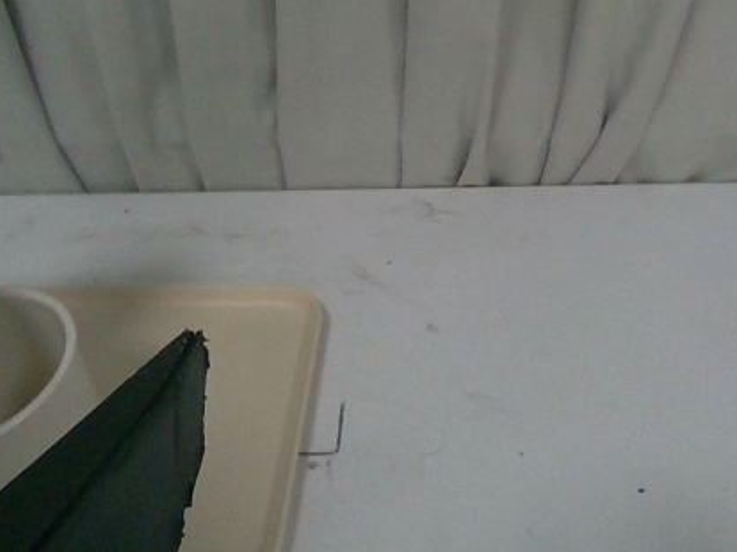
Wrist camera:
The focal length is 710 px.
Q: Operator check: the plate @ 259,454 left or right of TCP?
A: left
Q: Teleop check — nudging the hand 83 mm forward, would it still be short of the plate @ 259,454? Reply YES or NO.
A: YES.
